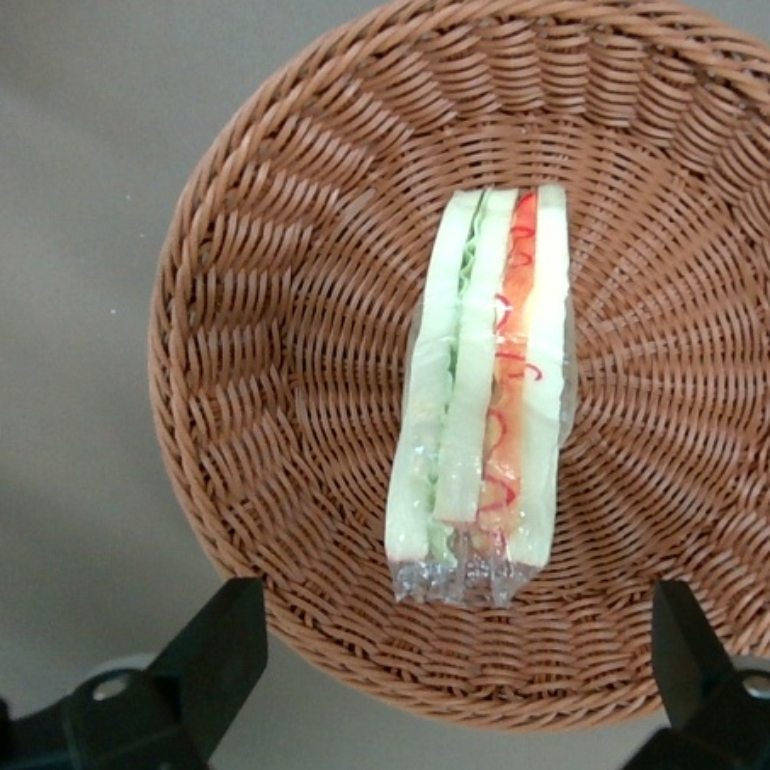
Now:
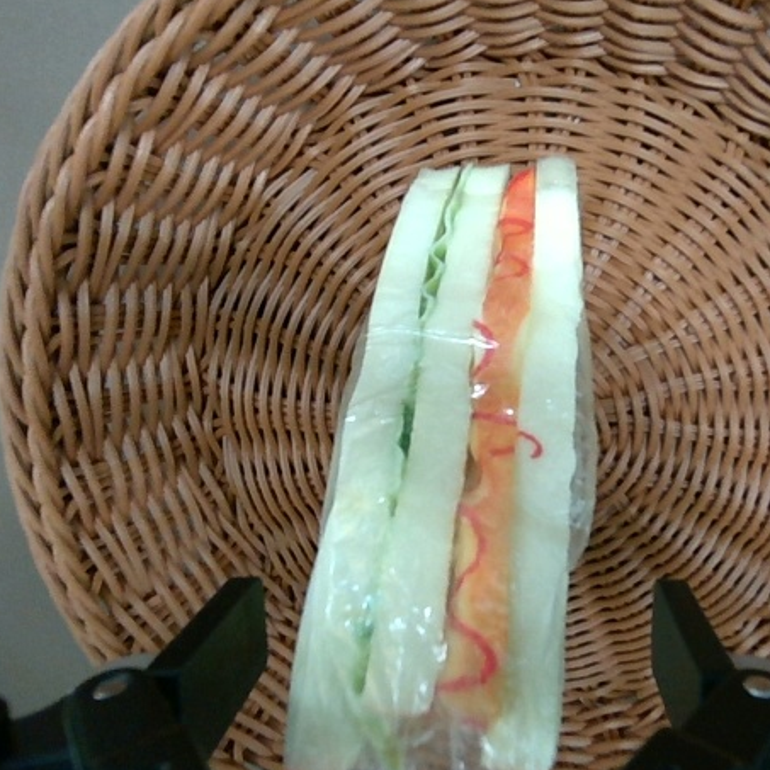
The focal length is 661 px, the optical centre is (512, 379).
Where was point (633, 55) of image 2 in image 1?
[606, 113]
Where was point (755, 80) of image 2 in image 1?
[691, 134]
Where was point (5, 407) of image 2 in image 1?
[155, 354]
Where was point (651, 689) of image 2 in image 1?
[617, 585]
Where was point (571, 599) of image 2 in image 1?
[558, 515]
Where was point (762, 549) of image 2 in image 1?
[700, 476]
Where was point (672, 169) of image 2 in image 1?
[634, 194]
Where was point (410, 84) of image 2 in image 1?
[446, 129]
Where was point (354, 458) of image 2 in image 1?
[421, 377]
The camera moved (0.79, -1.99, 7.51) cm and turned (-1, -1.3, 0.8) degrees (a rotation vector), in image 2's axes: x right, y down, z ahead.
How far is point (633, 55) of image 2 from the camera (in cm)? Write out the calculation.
Same point in image 1: (606, 113)
Lens distortion: small
Without the rotation = (606, 113) rotated by (1, 1.3, -0.8) degrees = (618, 97)
Shift in y = 97 - 55 = 42 px
Pixels from centre = 97 - 379 = -282 px
Depth = (focal length · move down - pixels from centre · move ahead) / shift = (661 · (-1.99) - (-282) · 7.51) / 42 = (-1315.39 - (-2117.82)) / 42 = 802.43 / 42 = 19.1 cm
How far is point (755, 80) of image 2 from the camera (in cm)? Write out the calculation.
Same point in image 1: (691, 134)
Lens distortion: small
Without the rotation = (691, 134) rotated by (1, 1.3, -0.8) degrees = (705, 117)
Shift in x = 705 - 755 = -50 px
Pixels from centre = 705 - 512 = 193 px
Depth = (focal length · move right - pixels from centre · move ahead) / shift = (661 · 0.79 - 193 · 7.51) / (-50) = (522.19 - 1449.43) / (-50) = -927.24 / (-50) = 18.5 cm
